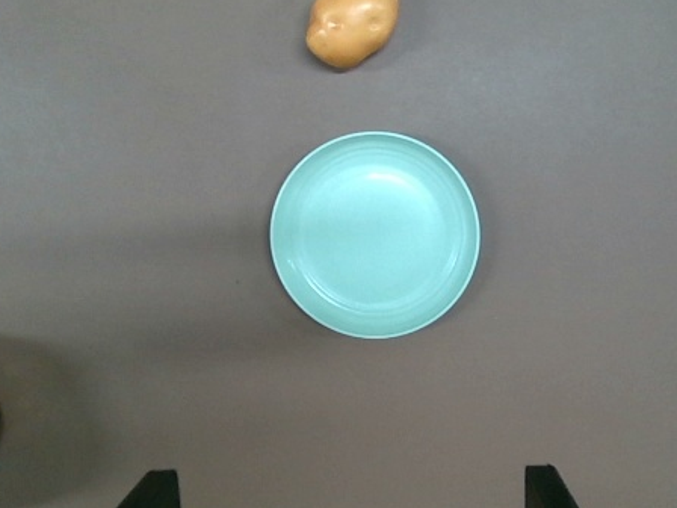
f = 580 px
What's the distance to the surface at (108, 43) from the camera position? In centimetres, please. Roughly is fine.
approx. 57 cm

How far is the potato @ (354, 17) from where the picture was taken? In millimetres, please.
approx. 495 mm

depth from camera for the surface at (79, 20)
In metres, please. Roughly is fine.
approx. 0.57 m

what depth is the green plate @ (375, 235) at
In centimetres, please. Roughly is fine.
approx. 57 cm

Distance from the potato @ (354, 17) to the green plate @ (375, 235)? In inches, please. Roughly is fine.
approx. 8 in

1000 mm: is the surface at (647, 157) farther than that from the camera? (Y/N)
N

